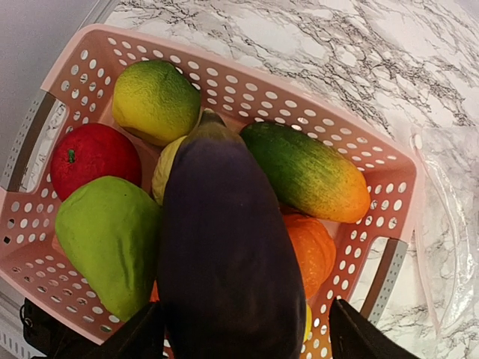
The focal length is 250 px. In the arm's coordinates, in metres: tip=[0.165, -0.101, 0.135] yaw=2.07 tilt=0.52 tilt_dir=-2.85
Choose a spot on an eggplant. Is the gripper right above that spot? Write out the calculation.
Eggplant: pixel (232, 292)
Going straight down, the gripper lands at: (246, 316)
Offset right in the picture ~ -0.007 m
Offset up in the picture ~ 0.017 m
Picture right, in the arm's axes = (cos(yaw), sin(yaw)) = (cos(2.07), sin(2.07)) = (-0.479, 0.878)
Picture up, in the arm's axes = (-sin(yaw), cos(yaw)) = (-0.878, -0.479)
Move = offset right * picture right + offset up * picture up = -0.007 * (-0.479, 0.878) + 0.017 * (-0.878, -0.479) = (-0.012, -0.014) m
New position = tip + move = (0.165, -0.101) + (-0.012, -0.014) = (0.153, -0.115) m
Distance to move = sqrt((-0.012)**2 + (-0.014)**2) = 0.018 m
Lined up (within 0.02 m)? 0.018 < 0.02, so yes
